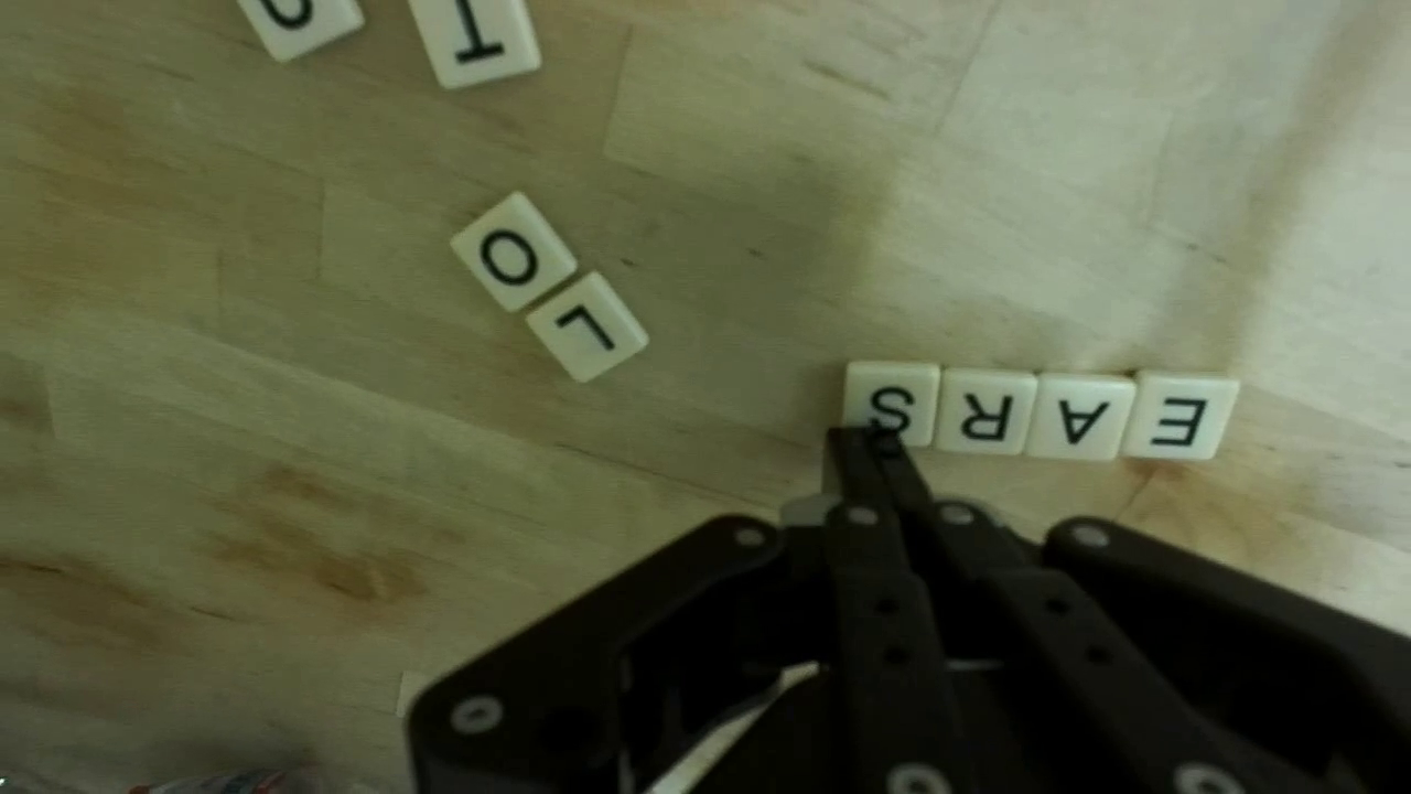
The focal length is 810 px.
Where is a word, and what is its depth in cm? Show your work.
Location: (982, 411)
Edge pixels: (844, 406), (1228, 419)
Size in the image = sqrt((1228 - 844)^2 + (419 - 406)^2) = 384 px
Physical size: about 7.5 cm
Distance from the camera = focal length * physical size / size in the image = 810 * 7.5 / 384 = 15.8 cm
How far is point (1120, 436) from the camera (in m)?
0.164
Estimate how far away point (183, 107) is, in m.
0.155
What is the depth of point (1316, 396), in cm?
15.9
